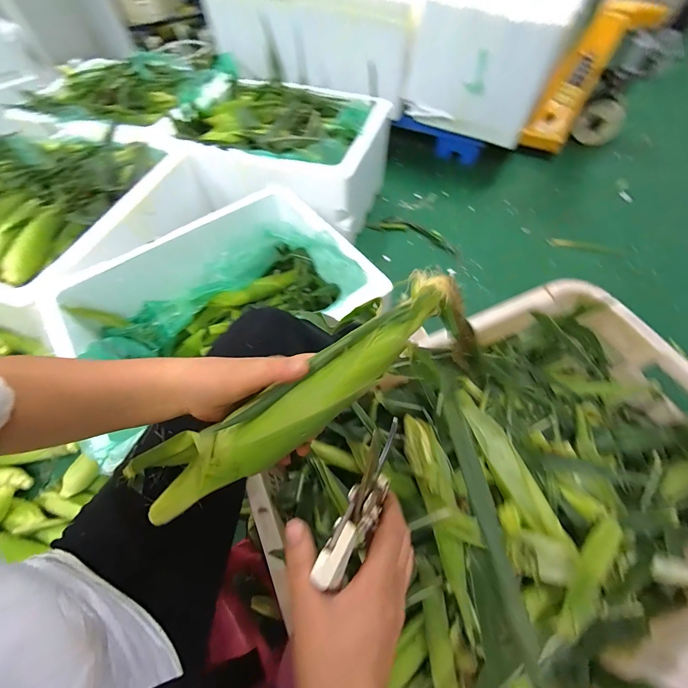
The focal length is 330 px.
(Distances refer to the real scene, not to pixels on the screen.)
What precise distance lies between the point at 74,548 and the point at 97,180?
86.9 centimetres

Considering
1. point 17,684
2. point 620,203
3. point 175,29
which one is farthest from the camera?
point 175,29

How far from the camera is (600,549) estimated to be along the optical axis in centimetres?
39.4

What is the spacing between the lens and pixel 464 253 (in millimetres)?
1167

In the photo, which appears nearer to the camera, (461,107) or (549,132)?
(461,107)

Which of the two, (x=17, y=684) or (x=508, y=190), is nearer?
(x=17, y=684)

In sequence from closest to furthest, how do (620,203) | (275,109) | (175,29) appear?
(275,109) → (620,203) → (175,29)

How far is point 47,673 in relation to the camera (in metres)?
0.167

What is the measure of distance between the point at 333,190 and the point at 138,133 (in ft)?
2.088

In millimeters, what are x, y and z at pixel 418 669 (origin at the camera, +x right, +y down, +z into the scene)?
(88, 389, 392)

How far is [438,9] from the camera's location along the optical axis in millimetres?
1028

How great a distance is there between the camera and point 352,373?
0.869 ft

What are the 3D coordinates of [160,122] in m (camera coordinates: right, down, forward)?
(-0.570, -0.686, 1.017)

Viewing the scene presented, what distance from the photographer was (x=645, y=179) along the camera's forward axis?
1.510 meters

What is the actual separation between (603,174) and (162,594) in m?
1.918

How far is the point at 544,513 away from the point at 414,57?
1420 millimetres

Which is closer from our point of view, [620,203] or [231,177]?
[231,177]

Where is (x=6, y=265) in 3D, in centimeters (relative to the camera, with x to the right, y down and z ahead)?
(-75.9, -17.7, 73.7)

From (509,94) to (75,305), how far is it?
140.5cm

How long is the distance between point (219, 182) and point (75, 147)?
1.591ft

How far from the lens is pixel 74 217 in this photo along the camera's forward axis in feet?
2.611

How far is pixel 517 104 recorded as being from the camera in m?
1.103

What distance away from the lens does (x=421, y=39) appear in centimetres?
110.0
